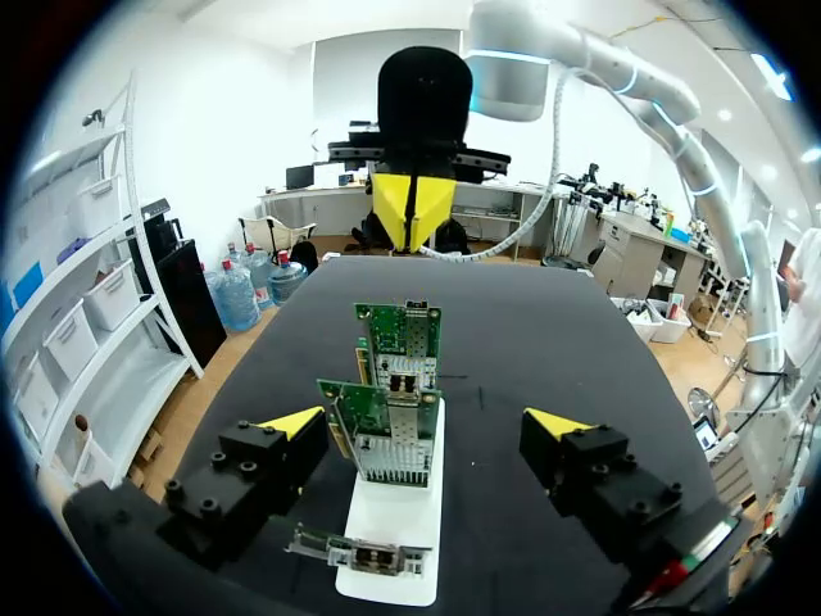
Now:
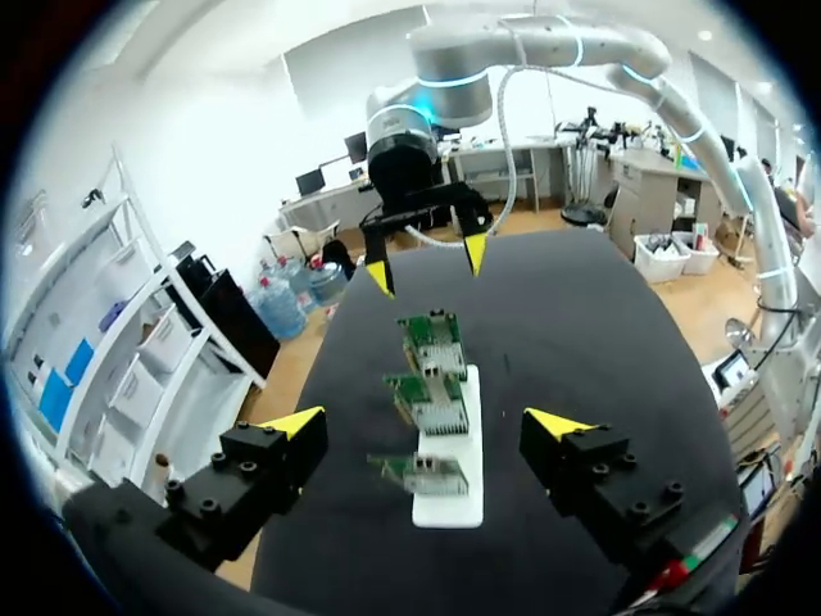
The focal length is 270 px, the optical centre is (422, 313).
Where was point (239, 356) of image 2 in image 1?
[181, 336]
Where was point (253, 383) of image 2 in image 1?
[190, 368]
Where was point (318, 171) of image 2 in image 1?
[311, 168]
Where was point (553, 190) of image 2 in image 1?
[535, 240]
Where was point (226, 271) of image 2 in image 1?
[192, 242]
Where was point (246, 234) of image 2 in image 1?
[223, 212]
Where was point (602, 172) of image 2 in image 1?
[588, 230]
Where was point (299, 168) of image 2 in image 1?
[292, 162]
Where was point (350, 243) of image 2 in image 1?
[321, 248]
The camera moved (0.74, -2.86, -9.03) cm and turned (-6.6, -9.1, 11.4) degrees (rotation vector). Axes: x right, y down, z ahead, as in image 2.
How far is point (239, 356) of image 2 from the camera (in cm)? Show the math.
Match in image 1: (181, 336)
Lens distortion: too large to triangulate
Depth ≈ 134.8 cm
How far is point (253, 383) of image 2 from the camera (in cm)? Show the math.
Match in image 1: (190, 368)
Lens distortion: too large to triangulate
Depth ≈ 147.7 cm
